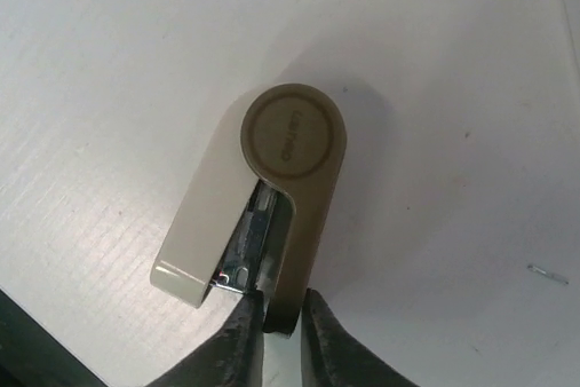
Query: Please tell me the depth of the stapler near (241, 241) as seen from the camera. In cm, please.
Result: 13.0 centimeters
Query: Wider than 2 centimeters? I mean the stapler near (241, 241). True or false?
Result: true
Query: What size is the stapler near (241, 241) along its longest edge (cm)?
Result: 5.5 centimeters
